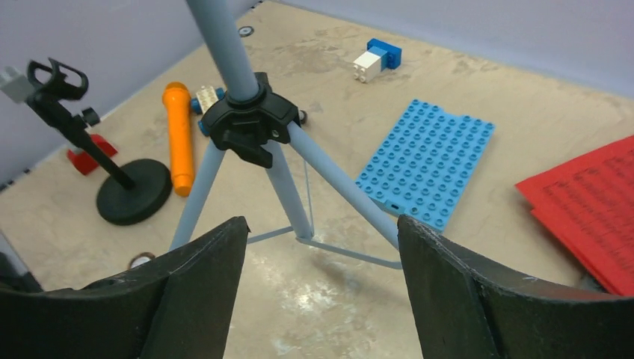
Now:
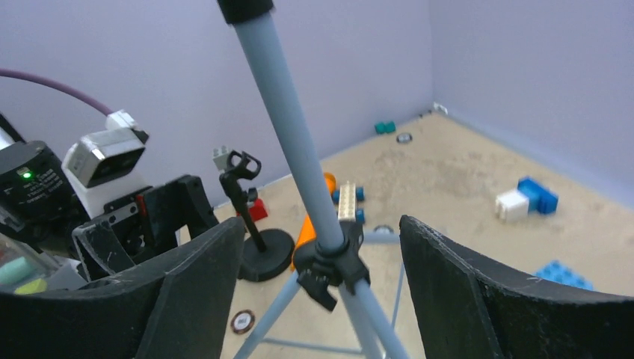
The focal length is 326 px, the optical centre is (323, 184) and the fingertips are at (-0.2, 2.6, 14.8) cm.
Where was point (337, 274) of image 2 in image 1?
[265, 123]
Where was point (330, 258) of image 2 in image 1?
[251, 108]
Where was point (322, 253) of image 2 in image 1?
[242, 105]
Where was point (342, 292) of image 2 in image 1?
[272, 145]
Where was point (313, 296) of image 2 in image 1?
[248, 156]
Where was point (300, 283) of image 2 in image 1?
[228, 145]
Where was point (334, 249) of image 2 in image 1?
[253, 97]
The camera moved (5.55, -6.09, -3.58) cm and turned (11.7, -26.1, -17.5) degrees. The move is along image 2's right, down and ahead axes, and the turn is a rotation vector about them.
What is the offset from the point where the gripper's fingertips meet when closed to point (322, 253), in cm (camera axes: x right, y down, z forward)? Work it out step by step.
Same point in image 1: (242, 105)
Lens distortion: small
With the camera's turn undone = (242, 105) rotated by (-11.7, 26.1, 17.5) degrees = (408, 176)
Disparity in x = 408 - 322 = 86 px
Pixels from centre = 408 - 323 = 85 px
Depth = (focal length · move right - pixels from centre · move ahead) / disparity = (326 · 5.55 - 85 · (-3.58)) / 86 = (1809.3 - (-304.3)) / 86 = 2113.6 / 86 = 24.6 cm
Right of the camera = (x - centre x) · depth / focal length = (322 - 323) · 24.6 / 326 = -0.1 cm
Down from the camera = (y - centre y) · depth / focal length = (253 - 184) · 24.6 / 326 = 5.2 cm
From the fingertips = (right, down, depth) - fingertips = (-0.1, 5.2, 24.6) - (-0.2, 2.6, 14.8) = (0.1, 2.6, 9.8) cm
Between the fingers? no
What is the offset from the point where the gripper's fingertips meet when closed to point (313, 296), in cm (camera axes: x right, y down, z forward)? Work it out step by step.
Same point in image 1: (248, 156)
Lens distortion: small
With the camera's turn undone = (248, 156) rotated by (-11.7, 26.1, 17.5) degrees = (399, 225)
Disparity in x = 399 - 313 = 86 px
Pixels from centre = 399 - 323 = 76 px
Depth = (focal length · move right - pixels from centre · move ahead) / disparity = (326 · 5.55 - 76 · (-3.58)) / 86 = (1809.3 - (-272.08)) / 86 = 2081.38 / 86 = 24.2 cm
Right of the camera = (x - centre x) · depth / focal length = (313 - 323) · 24.2 / 326 = -0.7 cm
Down from the camera = (y - centre y) · depth / focal length = (296 - 184) · 24.2 / 326 = 8.3 cm
From the fingertips = (right, down, depth) - fingertips = (-0.7, 8.3, 24.2) - (-0.2, 2.6, 14.8) = (-0.5, 5.7, 9.4) cm
Between the fingers? no
